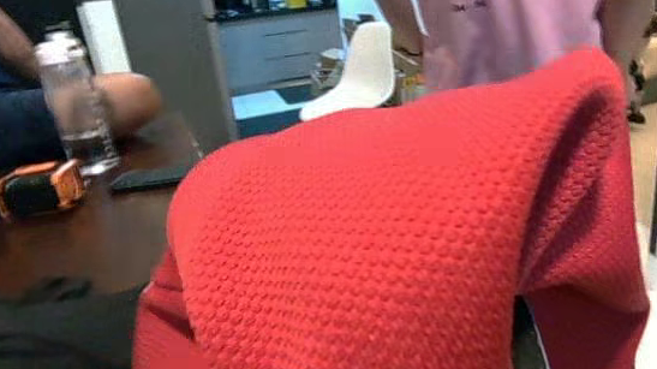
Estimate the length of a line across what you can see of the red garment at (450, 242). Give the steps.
Real span ≈ 8.3 cm
Opposite edges: (169, 242), (638, 242)
Span in the image = 638 - 169 = 469 px
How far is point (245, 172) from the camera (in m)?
0.081
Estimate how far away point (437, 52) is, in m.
0.920
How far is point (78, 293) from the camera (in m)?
0.482
